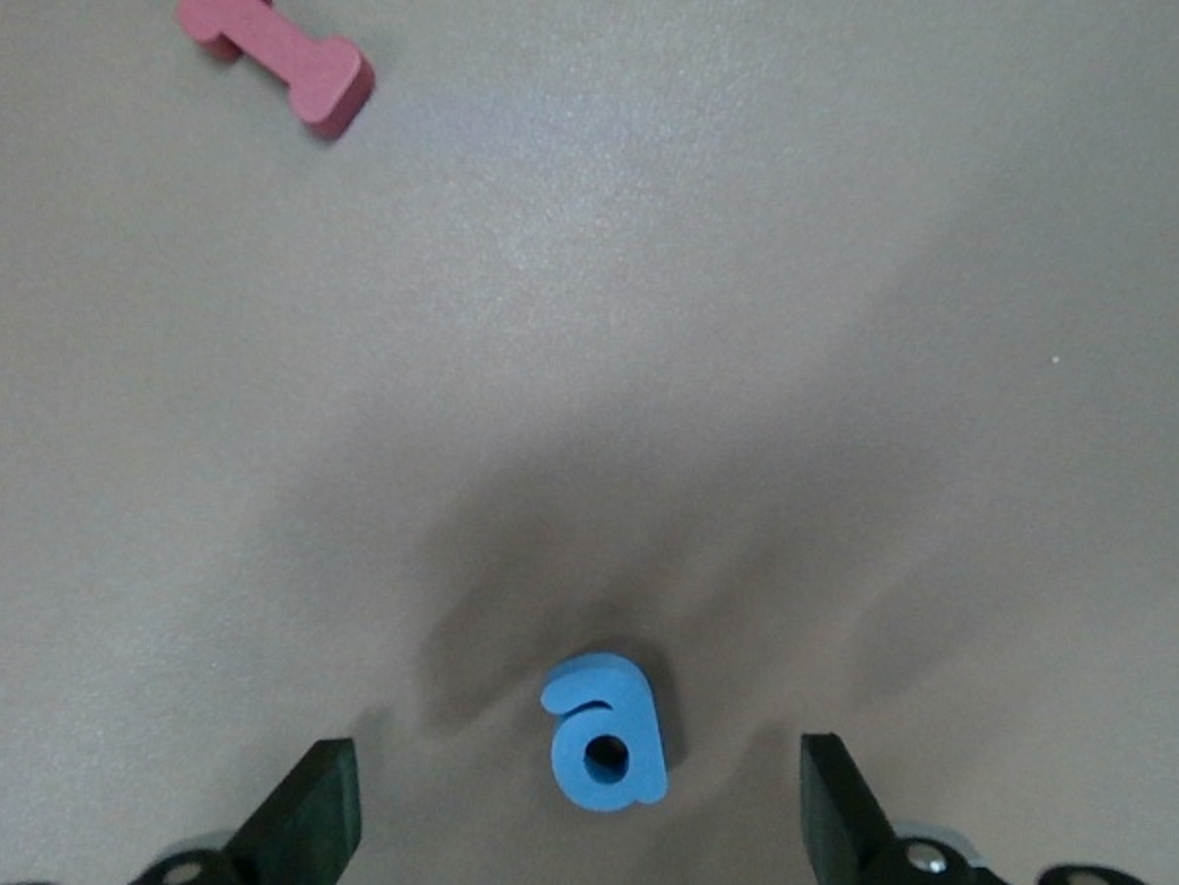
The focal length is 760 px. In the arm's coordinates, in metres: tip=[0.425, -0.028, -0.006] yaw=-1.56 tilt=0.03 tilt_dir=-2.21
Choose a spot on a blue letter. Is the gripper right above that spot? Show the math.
Blue letter: at (610, 735)
Where the gripper would land: (580, 748)
Error right in the image ≈ 0.006 m
Error up in the image ≈ 0.001 m
Image right, in the arm's axes = (cos(yaw), sin(yaw)) = (cos(-1.56), sin(-1.56)) = (0.011, -1.000)
Image up, in the arm's axes = (-sin(yaw), cos(yaw)) = (1.000, 0.011)
Move = error right × image right + error up × image up = 0.006 × (0.011, -1.000) + 0.001 × (1.000, 0.011) = (0.001, -0.006) m
Goal = tip + move = (0.425, -0.028) + (0.001, -0.006) = (0.426, -0.034) m
Length of the move = √(0.001² + (-0.006)²) = 0.006 m
Lined up (within 0.02 m)? 0.006 < 0.02, so yes
